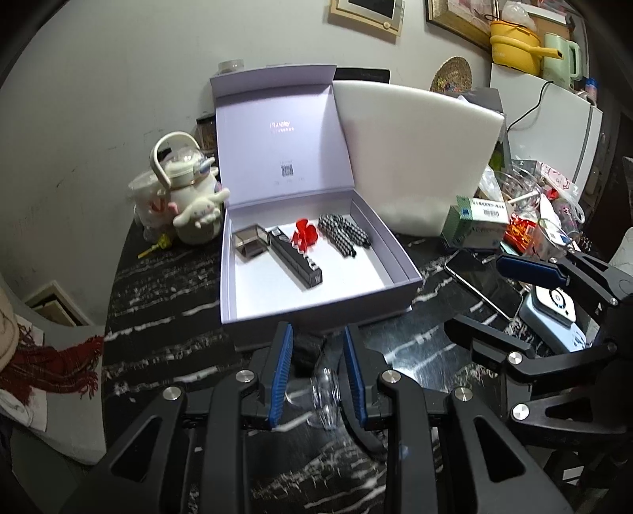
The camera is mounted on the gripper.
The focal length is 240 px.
Input: How far does the spot at pixel (x=245, y=337) lie from the point of view of this shot? A rough figure will do. Don't use digits.
Output: Twenty-five centimetres.
Input: I'd like to know which is nearer the camera: the spot at pixel (x=357, y=209) or the spot at pixel (x=287, y=465).
Output: The spot at pixel (x=287, y=465).
Input: closer to camera: the spot at pixel (x=246, y=380) or the spot at pixel (x=333, y=249)?
Output: The spot at pixel (x=246, y=380).
Input: Looking at this photo, what's the depth of the spot at pixel (x=403, y=175)? A rough figure will do. Don't use digits.
Output: Thirty-five centimetres.
Input: What's the depth to the spot at pixel (x=218, y=114)? A rough figure will do. Don't use digits.
Output: Thirty-five centimetres.
